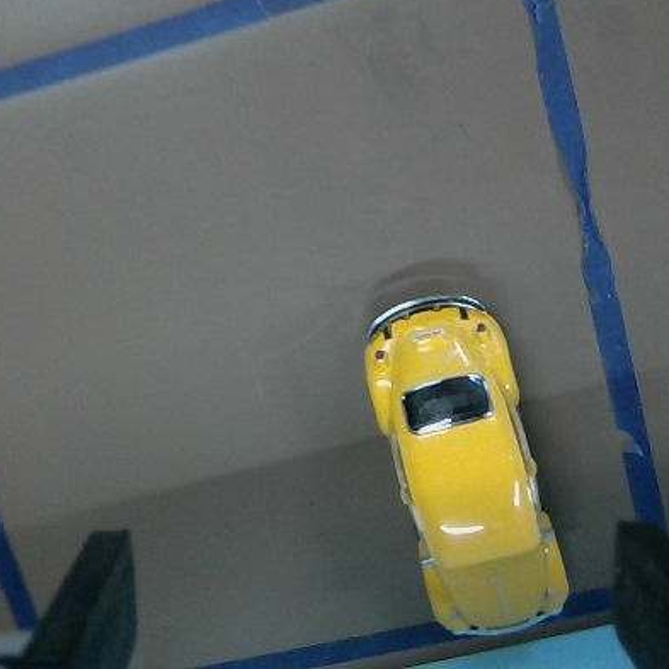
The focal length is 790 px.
* **the yellow beetle car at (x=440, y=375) offset left or right of the gripper:** Right by 0.03 meters.
* **gripper-frame vertical shift to the yellow beetle car:** Up by 0.01 meters.
* **the yellow beetle car approach depth from the jaw tips:** 0.09 meters.
